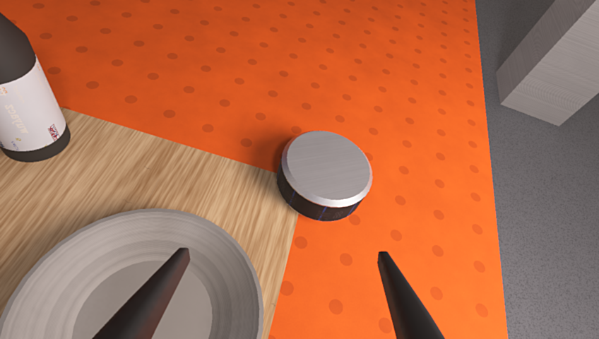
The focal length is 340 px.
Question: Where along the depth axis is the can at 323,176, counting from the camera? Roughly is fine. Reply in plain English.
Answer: The range from the camera to the can at 323,176 is 298 millimeters.

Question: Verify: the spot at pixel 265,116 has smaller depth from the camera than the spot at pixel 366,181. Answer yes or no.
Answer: No.

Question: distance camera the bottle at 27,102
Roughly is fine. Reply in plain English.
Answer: The z-distance from the camera to the bottle at 27,102 is 244 millimeters.

